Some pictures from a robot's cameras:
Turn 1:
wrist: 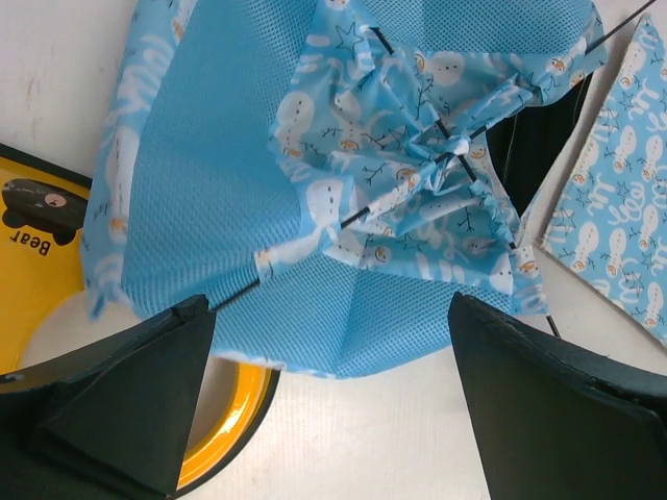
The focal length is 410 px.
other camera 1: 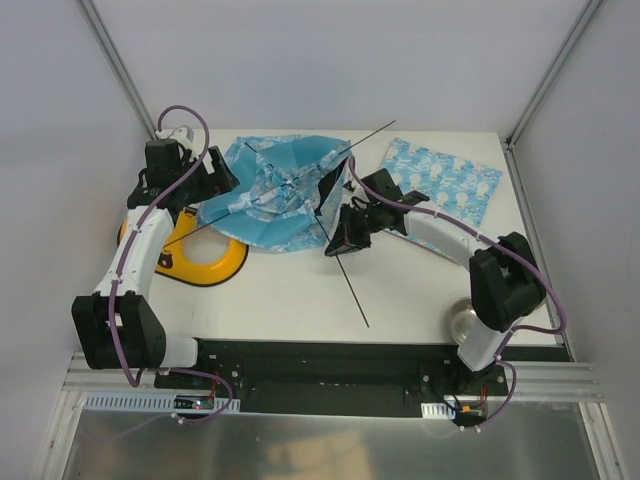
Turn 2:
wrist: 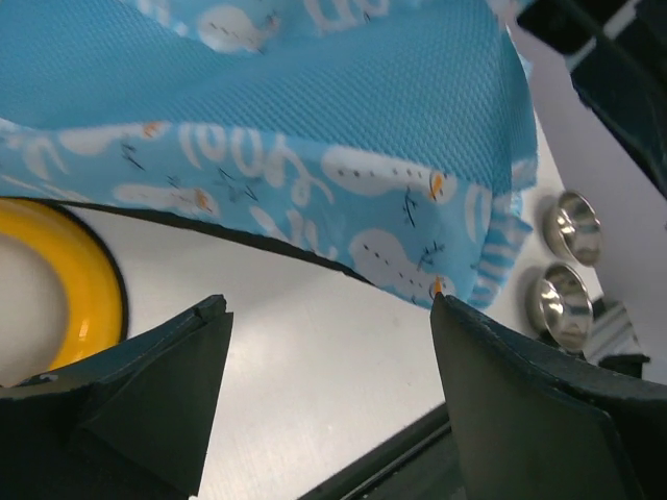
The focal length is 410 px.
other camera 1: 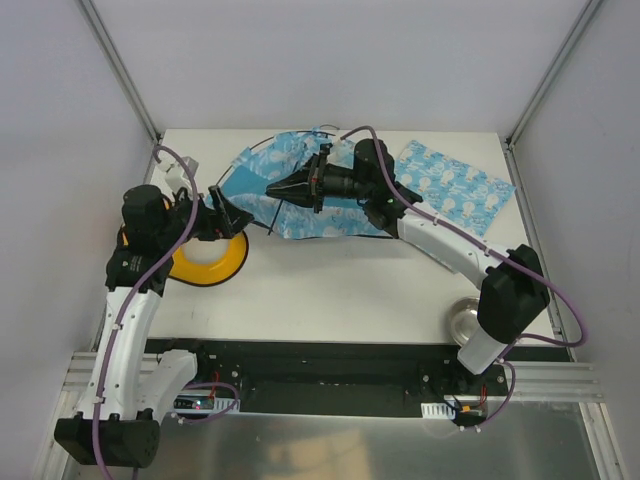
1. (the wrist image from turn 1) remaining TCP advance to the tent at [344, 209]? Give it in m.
Around 0.112 metres forward.
